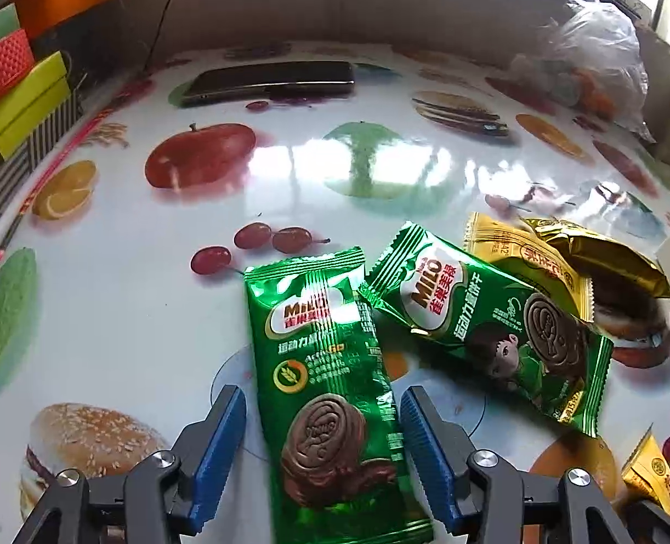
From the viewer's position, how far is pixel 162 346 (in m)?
0.131

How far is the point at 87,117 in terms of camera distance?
0.286 m

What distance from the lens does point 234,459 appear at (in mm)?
106

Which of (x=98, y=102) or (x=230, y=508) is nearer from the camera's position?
(x=230, y=508)

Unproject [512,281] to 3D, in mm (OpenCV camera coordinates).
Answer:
(78, 2, 135)

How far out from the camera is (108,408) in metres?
0.112

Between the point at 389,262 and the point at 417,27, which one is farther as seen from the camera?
the point at 417,27

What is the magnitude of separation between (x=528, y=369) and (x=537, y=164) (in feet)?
0.632

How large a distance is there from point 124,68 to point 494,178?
538 mm

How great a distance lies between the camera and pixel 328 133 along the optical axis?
23.1 cm

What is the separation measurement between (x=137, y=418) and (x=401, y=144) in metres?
0.228

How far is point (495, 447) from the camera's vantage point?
11.1cm

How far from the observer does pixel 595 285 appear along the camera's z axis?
157 millimetres

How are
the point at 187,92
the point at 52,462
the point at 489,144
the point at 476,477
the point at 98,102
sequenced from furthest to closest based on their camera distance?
the point at 98,102 → the point at 187,92 → the point at 489,144 → the point at 52,462 → the point at 476,477

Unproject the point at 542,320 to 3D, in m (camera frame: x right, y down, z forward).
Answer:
(0.090, 0.018, 0.125)

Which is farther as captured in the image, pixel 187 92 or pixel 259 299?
pixel 187 92

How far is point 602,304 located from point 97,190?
1.119 feet

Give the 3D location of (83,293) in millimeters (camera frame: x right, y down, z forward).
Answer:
(-135, 8, 145)

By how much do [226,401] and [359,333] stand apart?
0.054 metres

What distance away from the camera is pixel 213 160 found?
0.210 meters

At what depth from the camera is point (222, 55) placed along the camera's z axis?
1.192ft

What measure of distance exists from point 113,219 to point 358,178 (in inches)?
6.08

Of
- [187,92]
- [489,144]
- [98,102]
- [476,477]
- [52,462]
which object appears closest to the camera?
[476,477]
